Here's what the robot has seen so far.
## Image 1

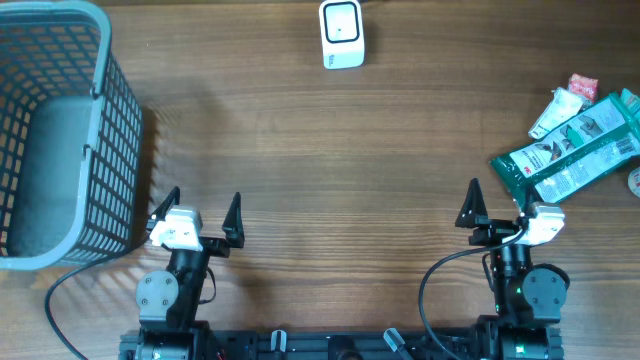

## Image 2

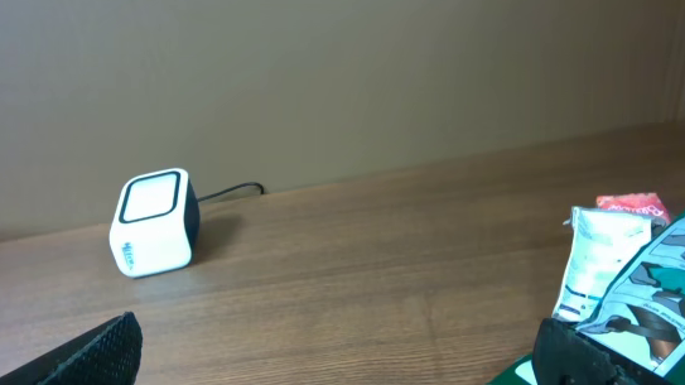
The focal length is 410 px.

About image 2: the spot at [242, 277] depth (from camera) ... 453mm
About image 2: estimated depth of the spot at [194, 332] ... 384mm
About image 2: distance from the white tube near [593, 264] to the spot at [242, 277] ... 338mm
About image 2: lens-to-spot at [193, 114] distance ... 582mm
